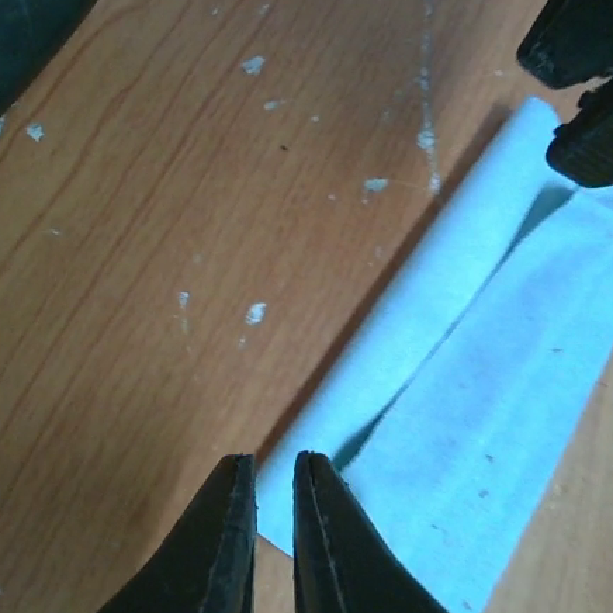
Relative to my gripper, is the thin pale blue cloth at (450,404) on the left or the right?
=> right
Forward gap along the gripper's axis between gripper tips and the thin pale blue cloth at (450,404)?
=> 4.3 centimetres
